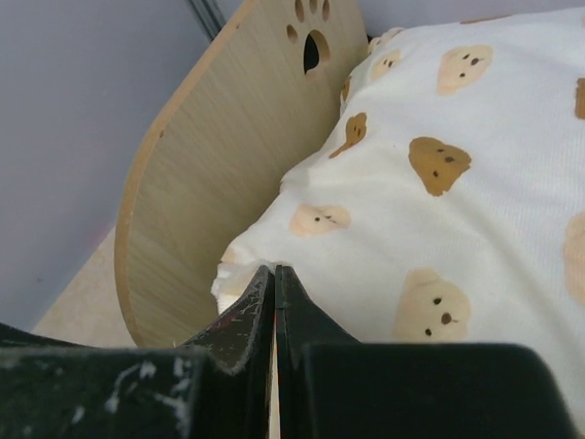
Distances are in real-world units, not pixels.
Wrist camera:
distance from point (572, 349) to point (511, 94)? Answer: Roughly 5.4 inches in a straight line.
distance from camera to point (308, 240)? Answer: Approximately 9.1 inches.
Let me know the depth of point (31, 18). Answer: 20.7 inches or so.
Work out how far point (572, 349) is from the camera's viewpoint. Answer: Somewhere near 5.8 inches.
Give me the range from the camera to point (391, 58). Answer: Depth: 12.7 inches.
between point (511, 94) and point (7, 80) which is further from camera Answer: Point (7, 80), by depth.
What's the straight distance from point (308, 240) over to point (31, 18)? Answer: approx 21.2 inches
